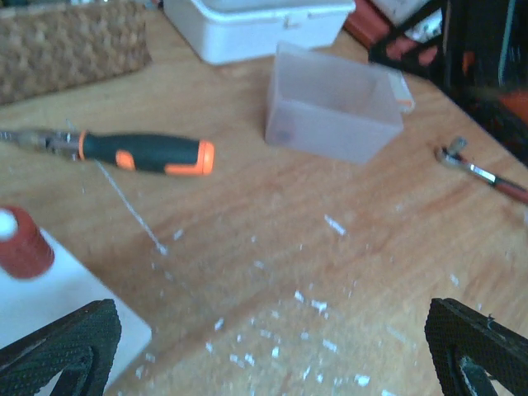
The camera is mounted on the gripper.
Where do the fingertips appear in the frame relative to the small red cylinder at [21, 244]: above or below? below
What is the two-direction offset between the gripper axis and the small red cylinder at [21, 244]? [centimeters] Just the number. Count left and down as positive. [+14.9, +3.3]
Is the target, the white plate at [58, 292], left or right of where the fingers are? left
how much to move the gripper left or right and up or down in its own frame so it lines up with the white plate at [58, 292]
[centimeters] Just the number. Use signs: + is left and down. [+14.9, +8.1]
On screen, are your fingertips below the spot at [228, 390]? no
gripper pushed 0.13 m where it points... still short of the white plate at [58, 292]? no
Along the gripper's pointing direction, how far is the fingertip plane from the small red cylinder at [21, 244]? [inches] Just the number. 3.4
